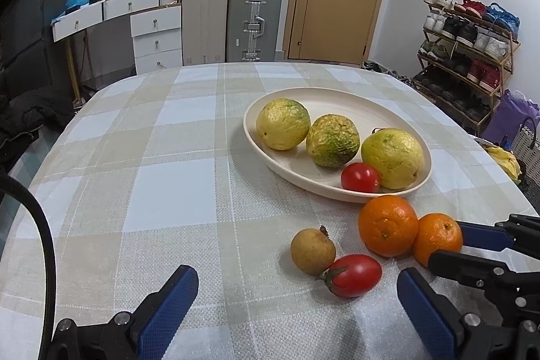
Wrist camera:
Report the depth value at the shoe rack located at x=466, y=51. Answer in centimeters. approx. 125.9 cm
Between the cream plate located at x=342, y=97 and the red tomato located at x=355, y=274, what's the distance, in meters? approx. 0.301 m
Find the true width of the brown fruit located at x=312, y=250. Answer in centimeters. approx. 3.0 cm
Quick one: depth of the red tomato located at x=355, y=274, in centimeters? approx. 14.9 cm
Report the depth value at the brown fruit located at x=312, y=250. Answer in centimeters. approx. 16.1 cm
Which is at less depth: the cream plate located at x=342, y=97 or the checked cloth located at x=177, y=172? the checked cloth
